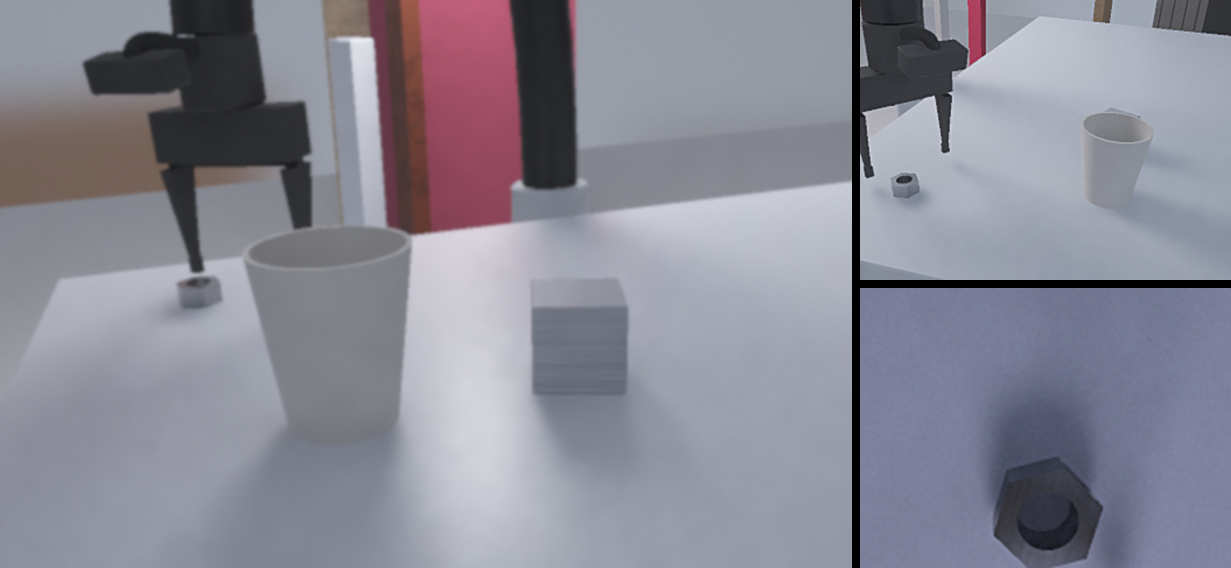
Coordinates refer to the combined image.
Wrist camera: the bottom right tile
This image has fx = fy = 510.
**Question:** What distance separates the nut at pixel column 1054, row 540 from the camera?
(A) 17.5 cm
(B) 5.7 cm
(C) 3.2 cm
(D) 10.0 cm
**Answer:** (A) 17.5 cm

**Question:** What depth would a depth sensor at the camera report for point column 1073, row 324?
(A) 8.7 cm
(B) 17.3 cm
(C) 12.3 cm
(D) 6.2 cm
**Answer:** (B) 17.3 cm

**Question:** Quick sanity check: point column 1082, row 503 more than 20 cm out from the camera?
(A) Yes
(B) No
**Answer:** (B) No

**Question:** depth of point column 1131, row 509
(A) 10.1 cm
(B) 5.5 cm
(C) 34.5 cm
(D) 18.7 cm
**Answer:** (D) 18.7 cm

